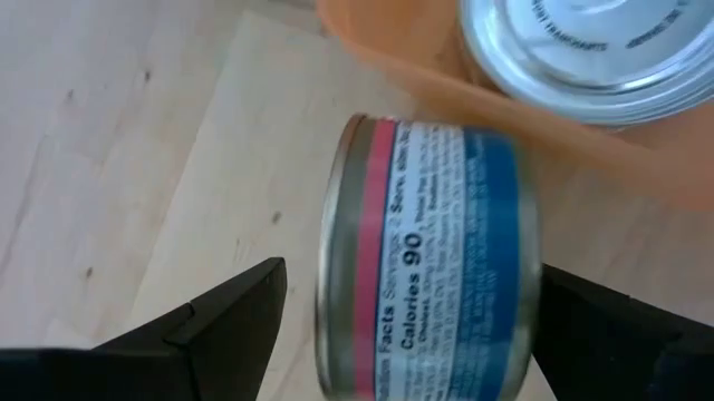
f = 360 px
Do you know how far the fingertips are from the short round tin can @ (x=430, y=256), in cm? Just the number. 4.2
